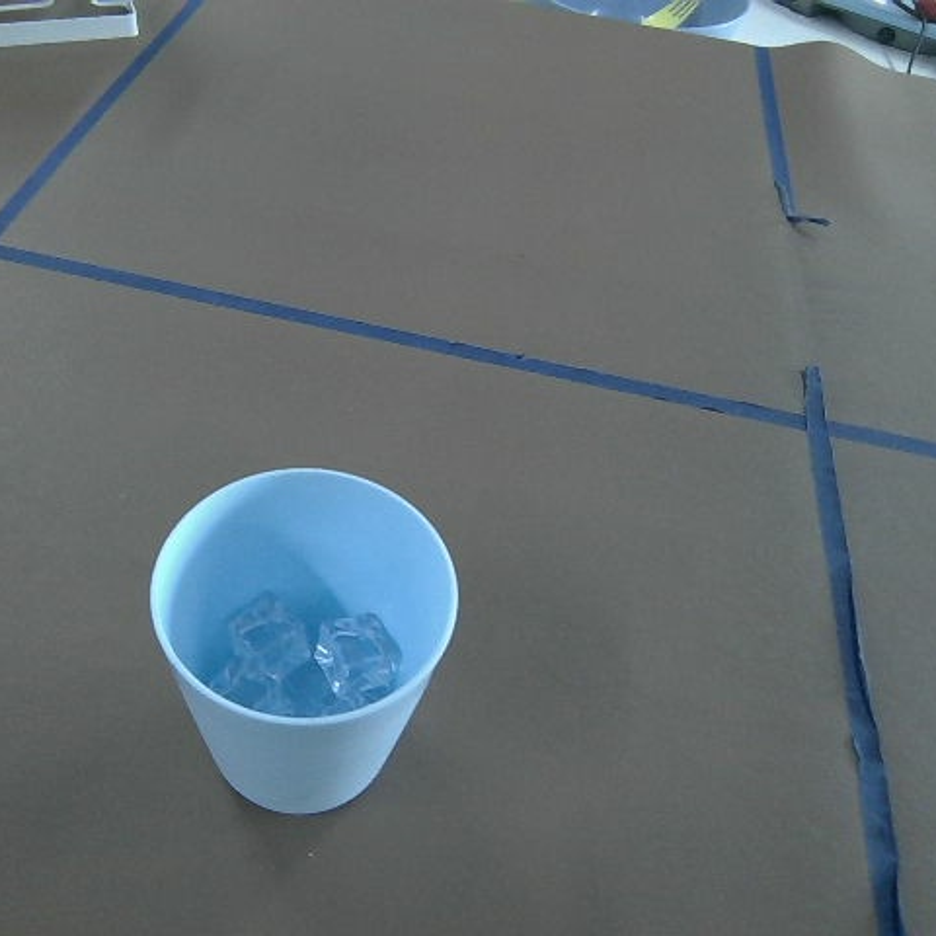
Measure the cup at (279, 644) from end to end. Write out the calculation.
Physical size ≈ 9.1 cm
Edge pixels: (218, 767), (362, 479)
Size in pixels = sqrt((362 - 218)^2 + (767 - 479)^2) = 322 px
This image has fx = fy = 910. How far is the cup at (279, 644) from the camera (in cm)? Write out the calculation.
Depth = focal length * physical size / size in pixels = 910 * 9.1 / 322 = 25.7 cm
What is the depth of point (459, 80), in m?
0.593
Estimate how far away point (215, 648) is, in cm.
26.9
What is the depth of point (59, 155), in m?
0.500
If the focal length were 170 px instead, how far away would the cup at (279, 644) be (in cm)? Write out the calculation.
Depth = focal length * physical size / size in pixels = 170 * 9.1 / 322 = 4.8 cm
